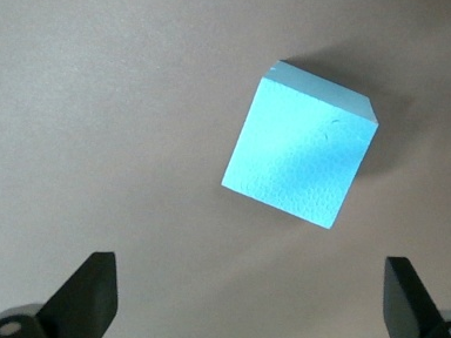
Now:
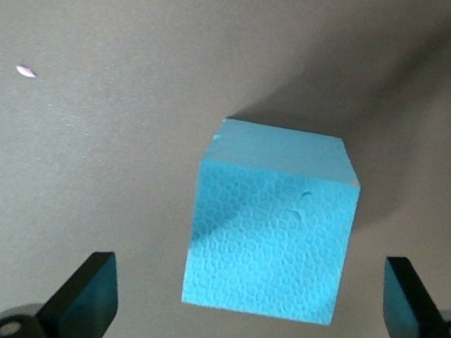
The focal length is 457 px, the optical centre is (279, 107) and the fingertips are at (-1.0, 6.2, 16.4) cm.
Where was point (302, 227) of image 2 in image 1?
[327, 146]
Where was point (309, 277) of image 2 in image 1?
[323, 187]
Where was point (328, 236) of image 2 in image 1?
[345, 157]
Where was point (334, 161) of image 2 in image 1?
[361, 105]
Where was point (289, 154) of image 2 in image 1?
[327, 93]
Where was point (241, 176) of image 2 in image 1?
[289, 96]
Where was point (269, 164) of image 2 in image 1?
[311, 94]
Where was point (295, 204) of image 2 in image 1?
[325, 127]
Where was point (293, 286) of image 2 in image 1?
[308, 191]
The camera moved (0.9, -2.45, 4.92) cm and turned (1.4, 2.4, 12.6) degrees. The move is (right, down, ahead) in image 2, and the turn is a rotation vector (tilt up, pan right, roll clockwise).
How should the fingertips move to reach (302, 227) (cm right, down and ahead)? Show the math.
Match in image 1: (327, 146)
Lens distortion: small
With the camera's turn undone = (327, 146) rotated by (-1.4, -2.4, -12.6) degrees = (317, 148)
Shift in y = 148 - 227 = -79 px
Pixels from centre = 148 - 107 = 41 px
Depth = (focal length * move down - pixels from centre * move ahead) / shift = (457 * (-2.45) - 41 * 4.92) / (-79) = (-1119.65 - 201.72) / (-79) = -1321.37 / (-79) = 16.7 cm
Right of the camera = (x - centre x) * depth / focal length = (302 - 279) * 16.7 / 457 = 0.8 cm
Down from the camera = (y - centre y) * depth / focal length = (227 - 107) * 16.7 / 457 = 4.4 cm
From the fingertips = (right, down, depth) - fingertips = (0.8, 4.4, 16.7) - (-1.0, 6.2, 16.4) = (1.8, -1.8, 0.3) cm
If I closed now, would that point be between the fingertips? maybe
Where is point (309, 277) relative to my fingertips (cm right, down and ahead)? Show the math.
Match in image 1: (323, 187)
Lens distortion: small
With the camera's turn undone = (323, 187) rotated by (-1.4, -2.4, -12.6) degrees = (322, 189)
Shift in y = 189 - 277 = -88 px
Pixels from centre = 189 - 107 = 82 px
Depth = (focal length * move down - pixels from centre * move ahead) / shift = (457 * (-2.45) - 82 * 4.92) / (-88) = (-1119.65 - 403.44) / (-88) = -1523.09 / (-88) = 17.3 cm
Right of the camera = (x - centre x) * depth / focal length = (309 - 279) * 17.3 / 457 = 1.1 cm
Down from the camera = (y - centre y) * depth / focal length = (277 - 107) * 17.3 / 457 = 6.4 cm
From the fingertips = (right, down, depth) - fingertips = (1.1, 6.4, 17.3) - (-1.0, 6.2, 16.4) = (2.1, 0.2, 0.9) cm
If I closed now, would that point be between the fingertips? maybe
